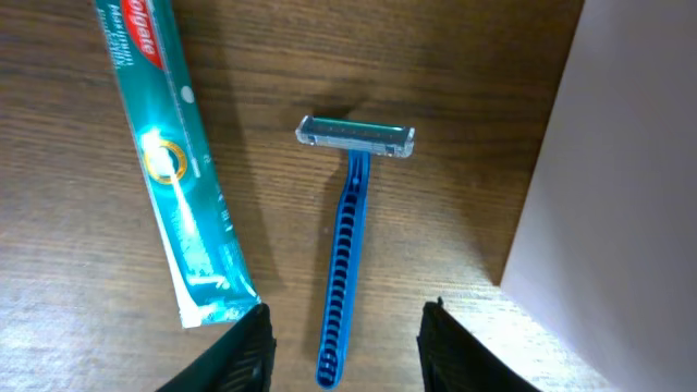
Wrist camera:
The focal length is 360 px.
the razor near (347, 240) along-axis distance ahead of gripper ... 5.3 centimetres
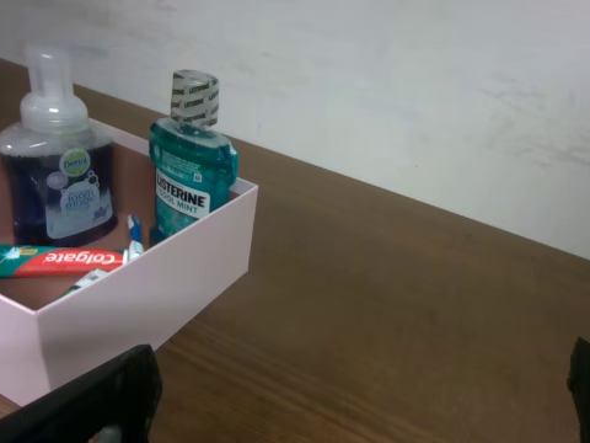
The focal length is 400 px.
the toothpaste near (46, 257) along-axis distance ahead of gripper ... 19.9 centimetres
